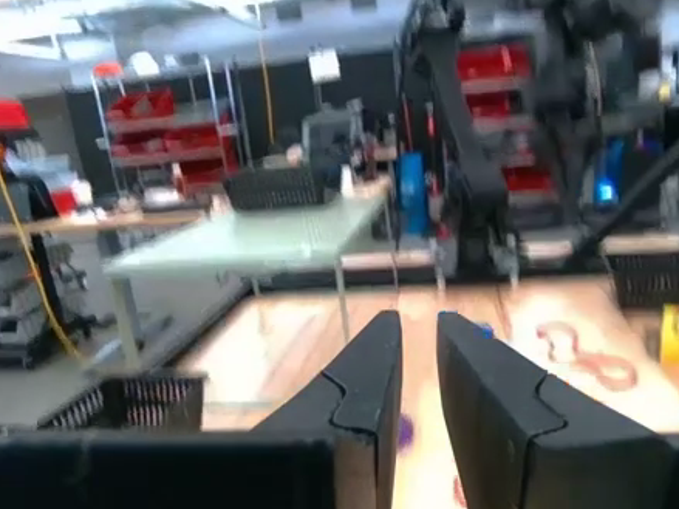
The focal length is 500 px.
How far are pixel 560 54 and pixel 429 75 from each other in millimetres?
282

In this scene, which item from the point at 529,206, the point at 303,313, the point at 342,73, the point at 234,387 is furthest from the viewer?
the point at 342,73

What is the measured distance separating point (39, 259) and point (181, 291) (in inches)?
33.77

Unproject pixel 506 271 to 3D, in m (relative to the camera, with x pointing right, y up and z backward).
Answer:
(0.247, -0.025, -0.724)

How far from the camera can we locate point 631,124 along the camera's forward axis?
49.8cm

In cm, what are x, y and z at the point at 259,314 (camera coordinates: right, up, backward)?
(-11.6, -8.8, -74.3)

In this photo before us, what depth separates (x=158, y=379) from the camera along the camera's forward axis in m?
0.47

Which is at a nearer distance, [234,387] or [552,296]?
[234,387]

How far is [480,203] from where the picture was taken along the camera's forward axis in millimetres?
700

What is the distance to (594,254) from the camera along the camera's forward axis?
710 millimetres

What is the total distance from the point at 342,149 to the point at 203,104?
2.19 m

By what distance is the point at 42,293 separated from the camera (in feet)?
8.72

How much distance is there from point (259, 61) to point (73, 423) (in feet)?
13.63

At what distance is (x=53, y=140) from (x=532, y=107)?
4.52 meters

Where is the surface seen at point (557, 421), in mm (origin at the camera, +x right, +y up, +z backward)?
(26, -20, -59)

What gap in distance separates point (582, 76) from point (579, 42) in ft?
0.13

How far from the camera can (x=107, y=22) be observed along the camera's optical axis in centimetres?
405.8

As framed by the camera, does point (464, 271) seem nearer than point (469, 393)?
No

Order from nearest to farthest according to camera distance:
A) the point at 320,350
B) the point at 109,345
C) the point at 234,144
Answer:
1. the point at 320,350
2. the point at 109,345
3. the point at 234,144

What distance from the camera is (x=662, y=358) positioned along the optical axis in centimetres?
45.6

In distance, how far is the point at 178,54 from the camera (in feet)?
13.75

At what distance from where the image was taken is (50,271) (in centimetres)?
274.4

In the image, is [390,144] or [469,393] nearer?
[469,393]
